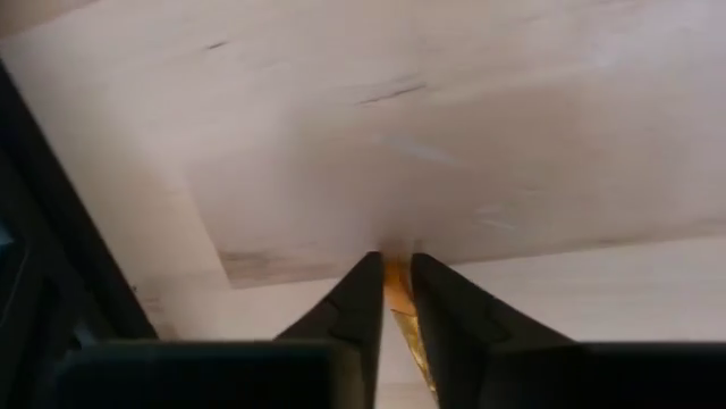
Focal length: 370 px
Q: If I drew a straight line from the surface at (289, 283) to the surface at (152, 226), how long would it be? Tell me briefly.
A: Approximately 2.0 inches.
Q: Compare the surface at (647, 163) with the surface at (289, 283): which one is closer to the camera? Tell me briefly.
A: the surface at (647, 163)
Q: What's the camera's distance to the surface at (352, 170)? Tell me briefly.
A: 4.1 inches, roughly.
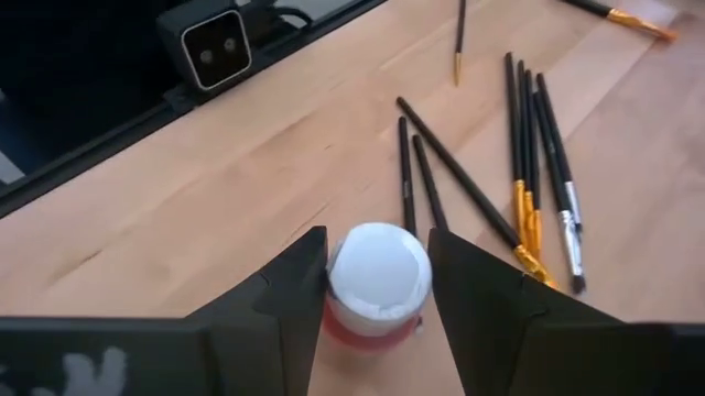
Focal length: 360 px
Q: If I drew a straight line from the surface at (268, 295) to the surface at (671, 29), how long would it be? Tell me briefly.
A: Approximately 17.0 inches.
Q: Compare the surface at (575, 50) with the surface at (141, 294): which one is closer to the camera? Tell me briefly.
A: the surface at (141, 294)
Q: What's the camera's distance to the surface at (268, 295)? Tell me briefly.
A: 2.6 inches, roughly.
